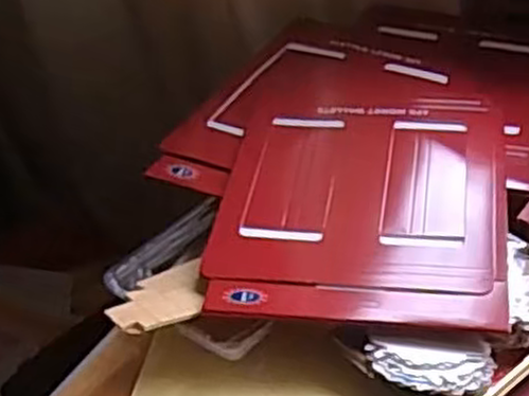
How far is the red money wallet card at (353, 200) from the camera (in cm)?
58.7
